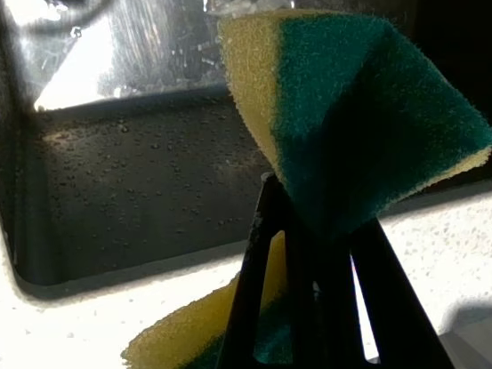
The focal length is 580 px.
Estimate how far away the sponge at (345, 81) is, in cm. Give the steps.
Actual size: about 3.9 cm
Opposite edges: (308, 11), (406, 197)
Apparent size = sqrt((406 - 308)^2 + (197 - 11)^2) = 210 px
Distance = focal length * actual size / apparent size = 580 * 3.9 / 210 = 10.8 cm
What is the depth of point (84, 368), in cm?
27.8
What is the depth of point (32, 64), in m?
0.414
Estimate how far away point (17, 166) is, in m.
0.352
